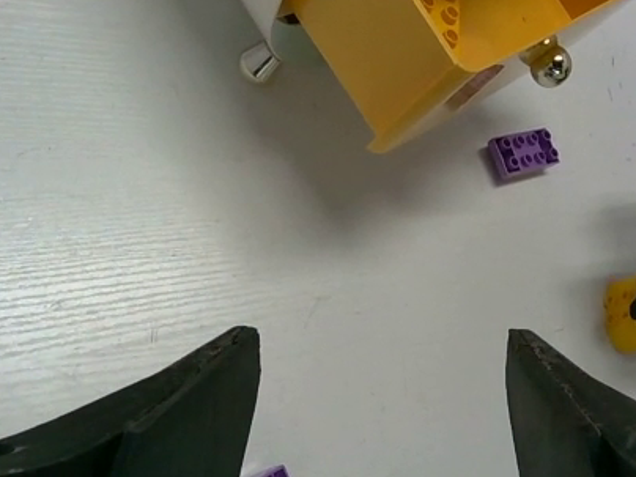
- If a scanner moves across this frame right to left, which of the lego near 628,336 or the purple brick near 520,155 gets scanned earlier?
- the lego
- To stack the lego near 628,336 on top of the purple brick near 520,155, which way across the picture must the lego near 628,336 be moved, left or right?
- left
